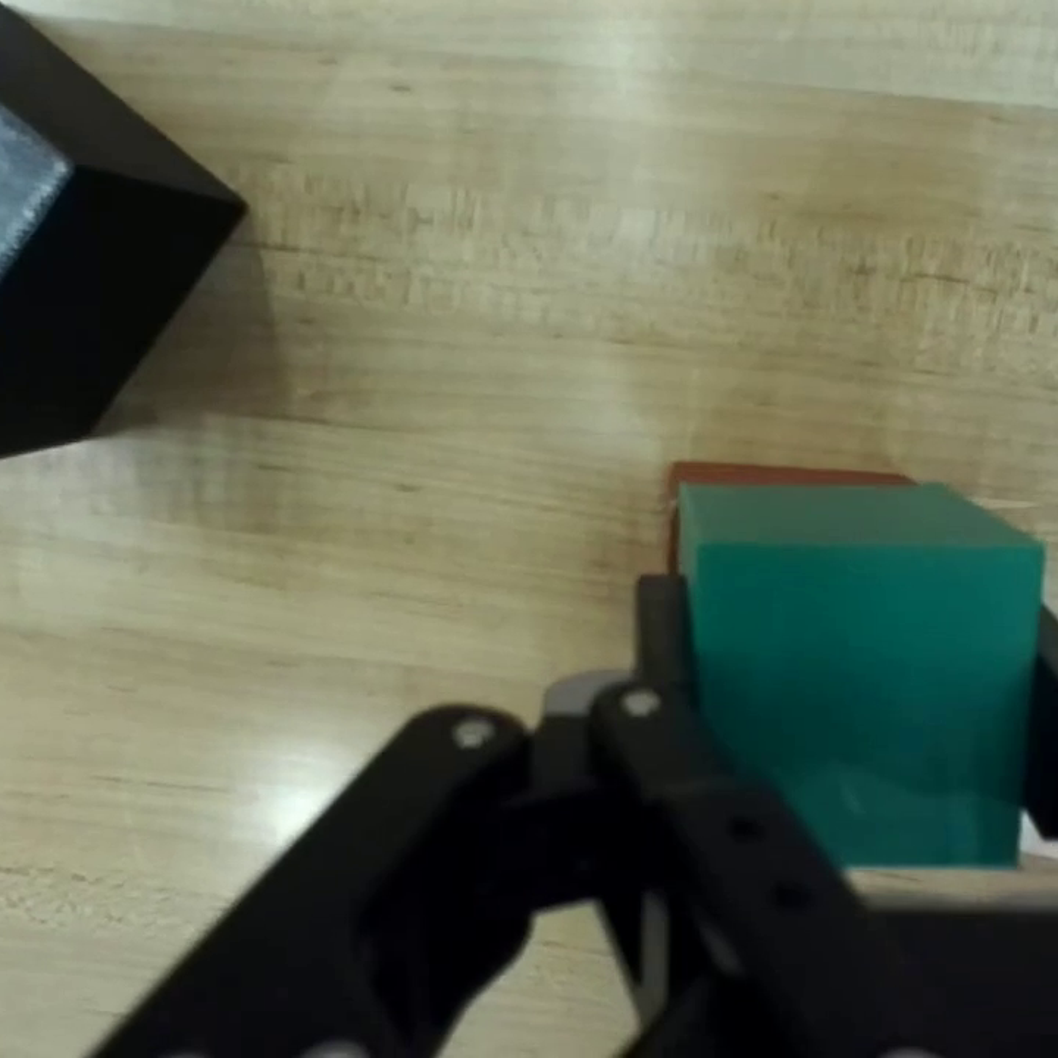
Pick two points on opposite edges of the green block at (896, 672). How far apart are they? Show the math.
True span ~ 4.5 cm
Opposite edges: (691, 661), (1033, 680)
Span in the image = sqrt((1033 - 691)**2 + (680 - 661)**2) = 343 px
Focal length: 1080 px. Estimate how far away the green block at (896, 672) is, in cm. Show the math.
Distance from the camera = focal length * true span / span in the image = 1080 * 4.5 / 343 = 14.2 cm
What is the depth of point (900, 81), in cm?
21.8
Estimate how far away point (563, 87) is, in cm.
22.2
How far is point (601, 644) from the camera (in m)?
0.245
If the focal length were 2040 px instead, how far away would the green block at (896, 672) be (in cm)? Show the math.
Distance from the camera = focal length * true span / span in the image = 2040 * 4.5 / 343 = 26.8 cm
